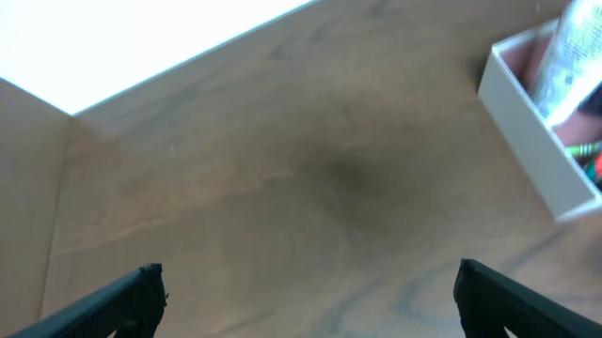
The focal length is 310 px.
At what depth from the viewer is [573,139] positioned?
1.192 ft

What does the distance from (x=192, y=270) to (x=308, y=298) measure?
0.622 feet

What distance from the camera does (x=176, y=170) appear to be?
548 millimetres

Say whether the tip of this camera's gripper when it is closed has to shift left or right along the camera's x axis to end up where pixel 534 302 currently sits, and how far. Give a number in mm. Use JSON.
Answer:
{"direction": "right", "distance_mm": 52}

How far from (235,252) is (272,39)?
403 mm

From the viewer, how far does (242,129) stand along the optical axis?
0.534m

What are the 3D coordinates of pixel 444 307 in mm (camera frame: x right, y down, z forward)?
(160, 157, 344)

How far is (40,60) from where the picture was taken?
1.954 ft

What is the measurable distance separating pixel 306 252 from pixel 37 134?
24.83 inches

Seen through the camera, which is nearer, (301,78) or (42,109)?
(301,78)

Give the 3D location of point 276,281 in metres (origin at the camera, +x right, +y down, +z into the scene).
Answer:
(-0.038, 0.153, 0.417)

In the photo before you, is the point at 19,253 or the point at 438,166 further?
the point at 19,253

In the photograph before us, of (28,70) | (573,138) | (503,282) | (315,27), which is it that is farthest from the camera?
(28,70)

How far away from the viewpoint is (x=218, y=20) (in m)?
0.606

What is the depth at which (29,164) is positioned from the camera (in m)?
0.601

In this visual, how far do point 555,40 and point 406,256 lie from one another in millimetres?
271

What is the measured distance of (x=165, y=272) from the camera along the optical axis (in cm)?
47.7

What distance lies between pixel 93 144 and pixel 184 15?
33.7 cm

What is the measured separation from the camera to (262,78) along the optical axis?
0.563 metres

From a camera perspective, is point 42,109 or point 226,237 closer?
point 226,237

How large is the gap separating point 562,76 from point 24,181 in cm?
85.2

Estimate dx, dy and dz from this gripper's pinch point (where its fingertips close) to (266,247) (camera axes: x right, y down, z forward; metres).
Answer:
(-0.052, 0.078, 0.343)

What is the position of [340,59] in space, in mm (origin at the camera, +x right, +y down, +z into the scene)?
(62, -189, 522)

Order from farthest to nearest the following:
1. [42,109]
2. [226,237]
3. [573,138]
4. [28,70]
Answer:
[42,109]
[28,70]
[226,237]
[573,138]

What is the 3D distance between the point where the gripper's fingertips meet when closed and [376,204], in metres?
0.331

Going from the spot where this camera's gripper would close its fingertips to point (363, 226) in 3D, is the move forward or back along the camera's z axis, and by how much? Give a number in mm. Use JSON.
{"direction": "forward", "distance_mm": 311}

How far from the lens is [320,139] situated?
47.6cm
